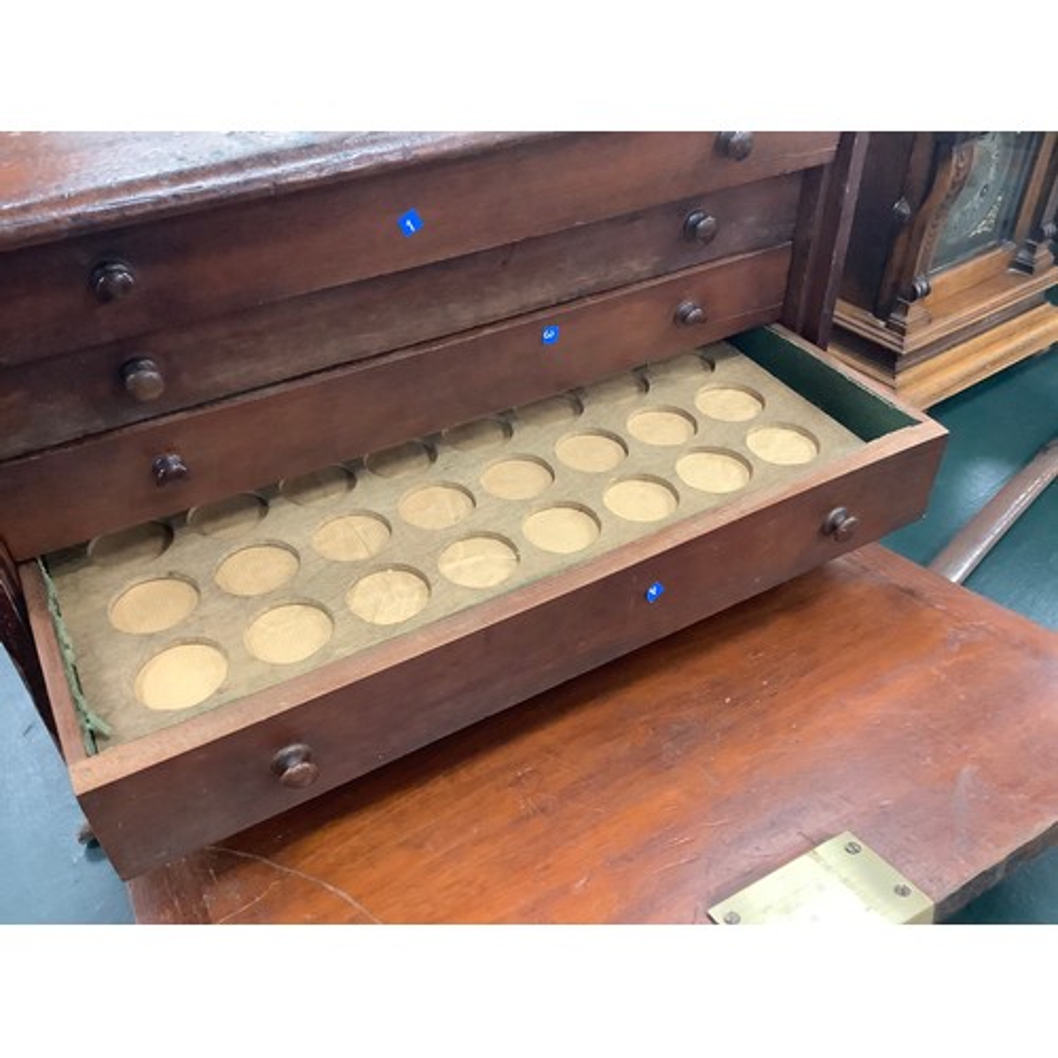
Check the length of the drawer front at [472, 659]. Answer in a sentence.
It measures roughly 429 millimetres.
